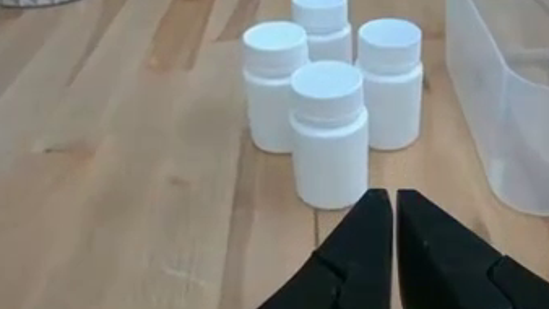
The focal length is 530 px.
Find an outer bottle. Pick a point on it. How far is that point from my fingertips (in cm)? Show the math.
Where the fingertips would meet: pixel (404, 218), depth: about 10.9 cm
Outer bottle: pixel (390, 34), depth: about 29.4 cm
Ahead = object depth - fingertip depth = 29.4 - 10.9 = 18.5 cm
Right of the fingertips: about 1.0 cm
Down from the fingertips: about -7.0 cm
Distance = sqrt(ahead^2 + right^2 + down^2) = sqrt(18.5^2 + 1.0^2 + (-7.0)^2) = 19.8 cm
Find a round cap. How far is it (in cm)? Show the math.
Location: (275, 39)
Edges: (244, 48), (307, 48)
Span in the image = 307 - 244 = 63 px
Actual span: about 3.4 cm
Distance from the camera = focal length * actual span / span in the image = 530 * 3.4 / 63 = 28.6 cm
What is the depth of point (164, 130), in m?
0.343
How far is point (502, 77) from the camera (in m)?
0.239
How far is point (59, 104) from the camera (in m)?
0.370
